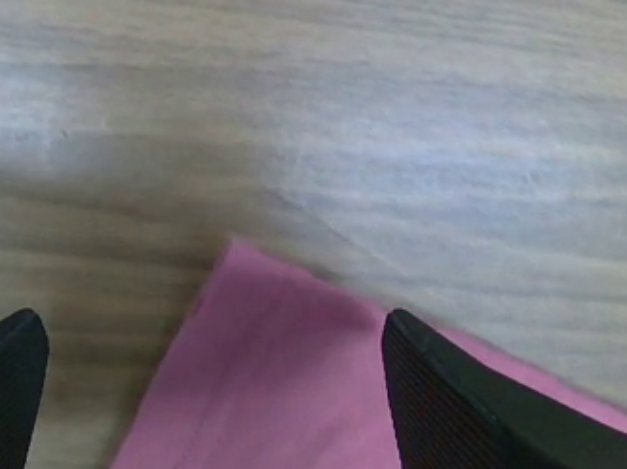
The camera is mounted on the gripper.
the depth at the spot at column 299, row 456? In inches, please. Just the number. 6.8
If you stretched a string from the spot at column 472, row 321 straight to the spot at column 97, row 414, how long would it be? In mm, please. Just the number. 88
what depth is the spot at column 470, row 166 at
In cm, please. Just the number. 17.0
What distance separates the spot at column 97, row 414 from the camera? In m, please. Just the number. 0.160
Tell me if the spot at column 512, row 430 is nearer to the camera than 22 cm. Yes.
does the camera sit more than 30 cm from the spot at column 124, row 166 No.
